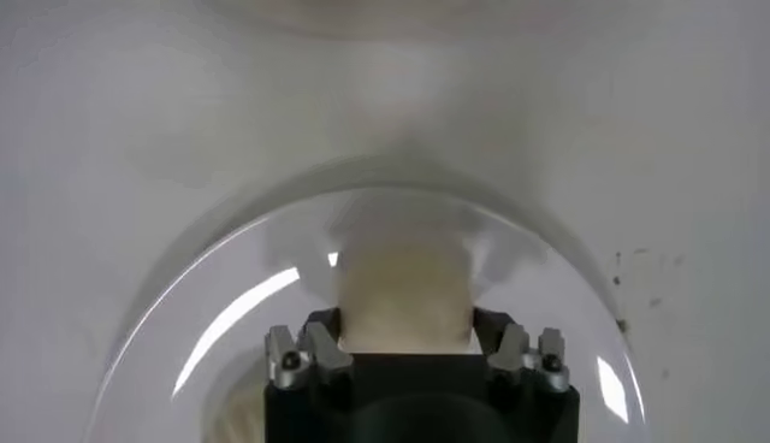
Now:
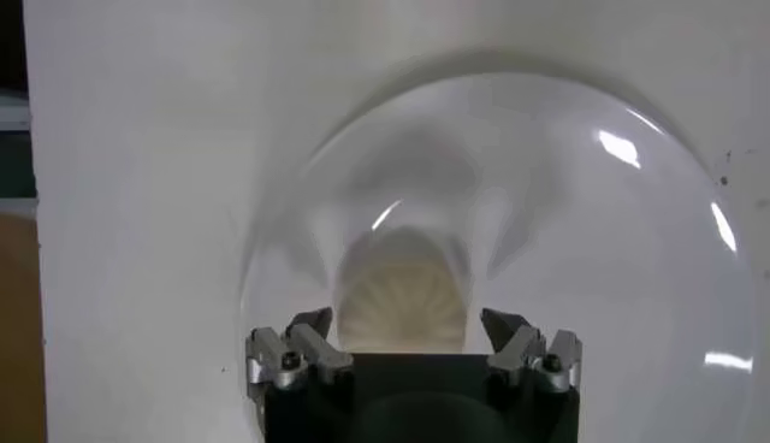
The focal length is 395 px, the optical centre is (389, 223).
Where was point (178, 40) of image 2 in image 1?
[38, 152]
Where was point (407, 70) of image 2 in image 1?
[281, 183]
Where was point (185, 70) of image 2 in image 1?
[44, 183]
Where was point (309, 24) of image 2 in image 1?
[180, 138]
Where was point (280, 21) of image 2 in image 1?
[150, 134]
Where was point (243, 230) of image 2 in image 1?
[102, 352]
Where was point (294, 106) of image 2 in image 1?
[162, 220]
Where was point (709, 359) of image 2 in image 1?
out of view
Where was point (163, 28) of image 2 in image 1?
[21, 140]
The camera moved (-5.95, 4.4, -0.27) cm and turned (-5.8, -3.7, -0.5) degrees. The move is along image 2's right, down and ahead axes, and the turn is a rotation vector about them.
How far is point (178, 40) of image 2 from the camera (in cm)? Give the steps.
Match in image 1: (38, 152)
Lens distortion: small
With the camera's turn undone = (38, 152) rotated by (5.8, 3.7, 0.5) degrees = (75, 112)
Parallax in x = 75 - 178 = -103 px
Pixels from centre = 75 - 389 = -314 px
Depth = (focal length * move right - pixels from centre * move ahead) / parallax = (395 * (-5.95) - (-314) * (-0.27)) / (-103) = (-2350.25 - 84.78) / (-103) = -2435.03 / (-103) = 23.6 cm
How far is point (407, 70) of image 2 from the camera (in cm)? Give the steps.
Match in image 1: (281, 183)
Lens distortion: small
With the camera's turn undone = (281, 183) rotated by (5.8, 3.7, 0.5) degrees = (307, 142)
Parallax in x = 307 - 407 = -100 px
Pixels from centre = 307 - 389 = -82 px
Depth = (focal length * move right - pixels from centre * move ahead) / parallax = (395 * (-5.95) - (-82) * (-0.27)) / (-100) = (-2350.25 - 22.14) / (-100) = -2372.39 / (-100) = 23.7 cm
